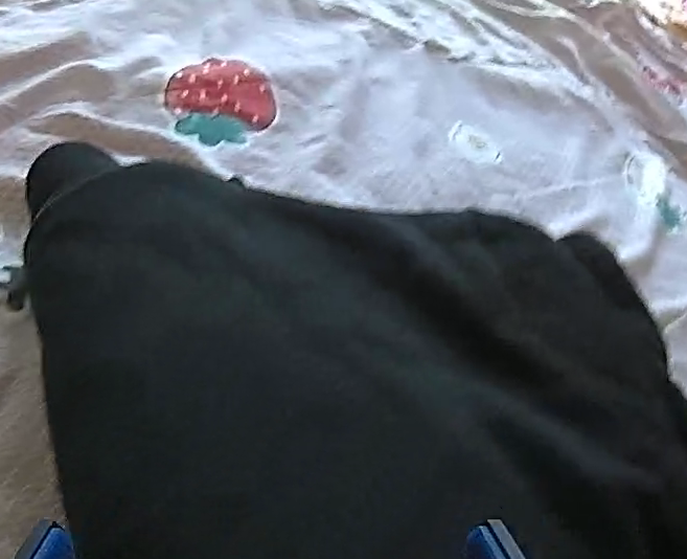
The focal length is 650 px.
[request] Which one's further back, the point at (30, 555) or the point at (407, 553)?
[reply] the point at (407, 553)
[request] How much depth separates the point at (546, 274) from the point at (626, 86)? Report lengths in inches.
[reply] 11.6 inches.
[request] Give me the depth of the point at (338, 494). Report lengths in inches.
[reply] The point at (338, 494) sits about 5.2 inches away.
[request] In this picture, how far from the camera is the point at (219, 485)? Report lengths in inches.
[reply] About 5.0 inches.
